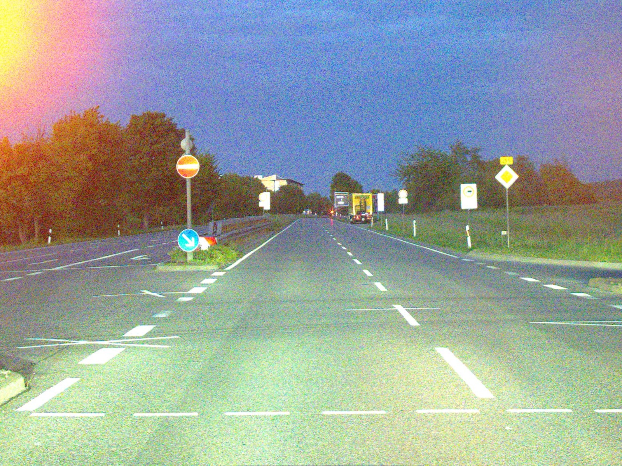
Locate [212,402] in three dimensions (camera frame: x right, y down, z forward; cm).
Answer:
(-79, 135, 1069)

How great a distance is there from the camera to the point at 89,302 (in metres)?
22.8

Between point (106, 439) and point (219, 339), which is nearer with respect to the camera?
point (106, 439)

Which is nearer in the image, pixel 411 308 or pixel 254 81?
pixel 411 308

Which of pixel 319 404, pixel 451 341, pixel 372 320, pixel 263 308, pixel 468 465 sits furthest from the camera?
pixel 263 308

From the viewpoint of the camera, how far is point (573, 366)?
522 inches

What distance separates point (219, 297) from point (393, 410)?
13.7 m

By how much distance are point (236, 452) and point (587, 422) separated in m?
2.77

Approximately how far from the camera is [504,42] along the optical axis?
4542cm

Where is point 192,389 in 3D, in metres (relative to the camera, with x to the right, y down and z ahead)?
(-1.02, 1.34, 11.49)

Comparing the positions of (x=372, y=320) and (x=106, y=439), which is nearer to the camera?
(x=106, y=439)

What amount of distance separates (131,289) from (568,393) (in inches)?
627

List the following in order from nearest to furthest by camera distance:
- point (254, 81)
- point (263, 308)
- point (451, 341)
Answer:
1. point (451, 341)
2. point (263, 308)
3. point (254, 81)

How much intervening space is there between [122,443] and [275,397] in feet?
7.86

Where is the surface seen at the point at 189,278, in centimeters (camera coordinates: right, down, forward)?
(-272, 100, 2972)

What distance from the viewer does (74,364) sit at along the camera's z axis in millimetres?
13369

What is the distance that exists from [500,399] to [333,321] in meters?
7.88

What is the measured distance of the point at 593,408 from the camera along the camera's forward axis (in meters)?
10.3

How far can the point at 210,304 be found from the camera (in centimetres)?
2171

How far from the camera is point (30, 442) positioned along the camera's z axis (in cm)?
873

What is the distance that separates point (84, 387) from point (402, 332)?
241 inches

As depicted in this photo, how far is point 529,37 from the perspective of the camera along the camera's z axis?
4530cm

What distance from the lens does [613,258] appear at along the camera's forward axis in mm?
36951
